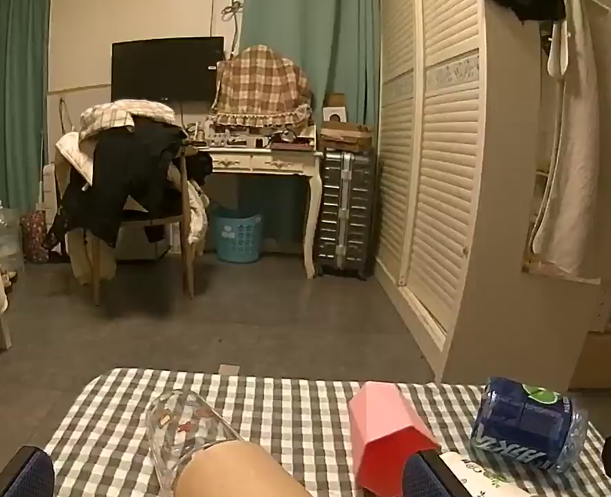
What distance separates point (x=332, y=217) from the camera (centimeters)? 238.0
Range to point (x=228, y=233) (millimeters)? 2554
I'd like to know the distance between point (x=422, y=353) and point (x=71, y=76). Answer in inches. 109.9
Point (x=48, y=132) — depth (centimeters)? 262.1
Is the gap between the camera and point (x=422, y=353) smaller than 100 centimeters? No
